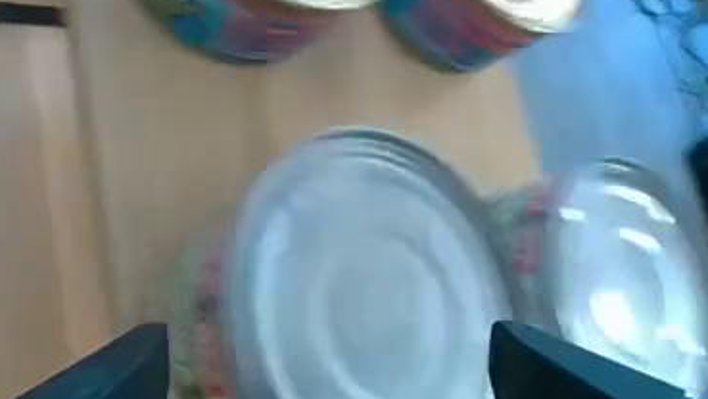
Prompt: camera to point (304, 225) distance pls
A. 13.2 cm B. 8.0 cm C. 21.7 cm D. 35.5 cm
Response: A

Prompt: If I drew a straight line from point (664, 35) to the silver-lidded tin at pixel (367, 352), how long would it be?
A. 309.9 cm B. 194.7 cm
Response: A

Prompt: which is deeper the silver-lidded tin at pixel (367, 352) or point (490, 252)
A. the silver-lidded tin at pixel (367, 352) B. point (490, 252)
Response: B

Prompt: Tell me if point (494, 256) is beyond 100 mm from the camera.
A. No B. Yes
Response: B

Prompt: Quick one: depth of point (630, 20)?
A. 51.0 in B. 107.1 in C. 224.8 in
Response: B

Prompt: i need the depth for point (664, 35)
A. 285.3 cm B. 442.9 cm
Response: A

